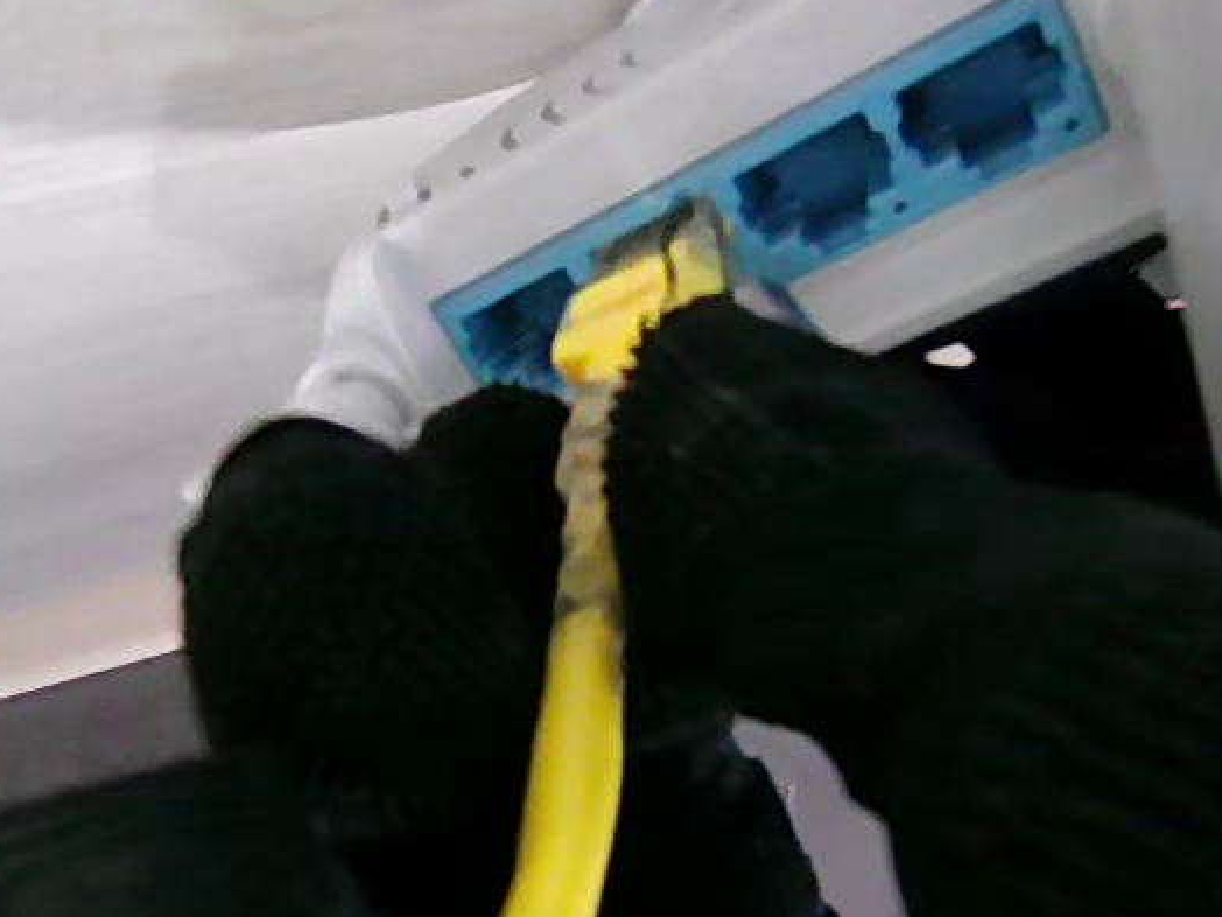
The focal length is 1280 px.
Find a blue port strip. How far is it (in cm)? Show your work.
Position in the image: (931, 176)
Opposite edges: (741, 142), (807, 273)
Size in the image = √((807 − 741)² + (273 − 142)²) = 147 px
True size ≈ 1.4 cm
Distance from the camera = focal length × true size / size in the image = 1280 × 1.4 / 147 = 12.2 cm
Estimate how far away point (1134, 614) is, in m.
0.07
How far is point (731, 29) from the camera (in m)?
0.12
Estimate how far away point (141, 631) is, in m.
0.40
